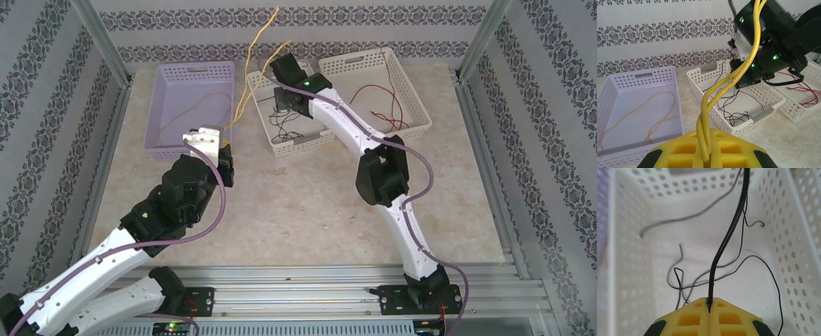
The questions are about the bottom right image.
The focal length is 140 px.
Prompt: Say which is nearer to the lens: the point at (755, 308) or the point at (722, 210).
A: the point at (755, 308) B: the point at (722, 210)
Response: A: the point at (755, 308)

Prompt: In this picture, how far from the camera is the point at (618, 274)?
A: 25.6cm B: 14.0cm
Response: B: 14.0cm

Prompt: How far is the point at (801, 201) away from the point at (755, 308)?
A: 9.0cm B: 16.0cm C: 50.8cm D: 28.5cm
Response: B: 16.0cm

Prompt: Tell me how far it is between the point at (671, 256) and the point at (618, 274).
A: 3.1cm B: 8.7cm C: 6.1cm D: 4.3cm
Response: B: 8.7cm

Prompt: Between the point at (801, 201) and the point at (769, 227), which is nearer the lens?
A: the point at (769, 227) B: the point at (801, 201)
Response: B: the point at (801, 201)

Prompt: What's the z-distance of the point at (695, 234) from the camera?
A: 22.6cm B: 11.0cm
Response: A: 22.6cm

